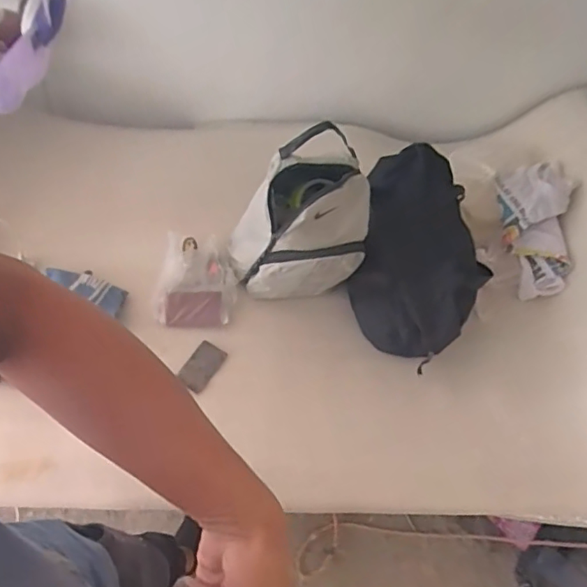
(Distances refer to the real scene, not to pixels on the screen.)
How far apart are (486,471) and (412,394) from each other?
0.617 ft

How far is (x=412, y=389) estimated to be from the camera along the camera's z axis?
1109mm

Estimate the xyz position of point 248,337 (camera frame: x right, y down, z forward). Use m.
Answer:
(-0.099, 0.094, 1.106)

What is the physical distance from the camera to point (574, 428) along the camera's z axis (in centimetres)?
104.4

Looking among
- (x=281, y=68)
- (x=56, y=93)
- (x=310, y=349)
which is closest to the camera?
(x=310, y=349)

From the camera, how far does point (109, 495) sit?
91.0 cm

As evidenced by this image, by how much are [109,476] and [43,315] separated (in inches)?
26.26

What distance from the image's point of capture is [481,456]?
1.04 metres

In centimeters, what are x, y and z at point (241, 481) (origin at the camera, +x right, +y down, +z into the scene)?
(-3.8, 13.6, 37.2)

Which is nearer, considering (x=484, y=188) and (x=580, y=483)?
(x=580, y=483)

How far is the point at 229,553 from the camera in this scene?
0.35m

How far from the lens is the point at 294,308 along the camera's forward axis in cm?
116.3

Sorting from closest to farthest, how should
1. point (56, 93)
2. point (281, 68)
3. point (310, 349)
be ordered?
point (310, 349) → point (56, 93) → point (281, 68)

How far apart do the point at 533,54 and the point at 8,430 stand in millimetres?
1432

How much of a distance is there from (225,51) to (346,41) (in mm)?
328

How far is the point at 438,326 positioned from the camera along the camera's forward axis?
3.495 feet

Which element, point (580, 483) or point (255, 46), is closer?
point (580, 483)

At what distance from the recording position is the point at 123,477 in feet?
2.99

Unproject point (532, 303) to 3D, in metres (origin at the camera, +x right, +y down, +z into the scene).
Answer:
(0.489, 0.028, 1.218)

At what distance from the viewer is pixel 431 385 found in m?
1.12

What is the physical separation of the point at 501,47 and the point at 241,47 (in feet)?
2.03

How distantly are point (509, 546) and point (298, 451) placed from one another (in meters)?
0.71

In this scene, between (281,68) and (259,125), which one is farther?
(281,68)
